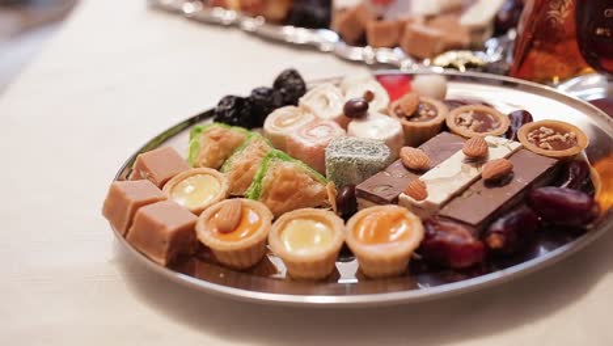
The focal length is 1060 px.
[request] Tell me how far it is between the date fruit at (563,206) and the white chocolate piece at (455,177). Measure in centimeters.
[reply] 6.6 cm.
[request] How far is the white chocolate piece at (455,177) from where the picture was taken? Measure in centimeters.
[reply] 60.6 cm.
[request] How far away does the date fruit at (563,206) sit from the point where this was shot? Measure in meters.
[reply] 0.571 m.
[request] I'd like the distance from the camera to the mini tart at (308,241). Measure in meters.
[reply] 0.578 m.
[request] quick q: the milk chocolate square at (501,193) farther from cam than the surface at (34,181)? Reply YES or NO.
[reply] NO.
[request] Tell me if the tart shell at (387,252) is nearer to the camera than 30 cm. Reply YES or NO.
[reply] NO.
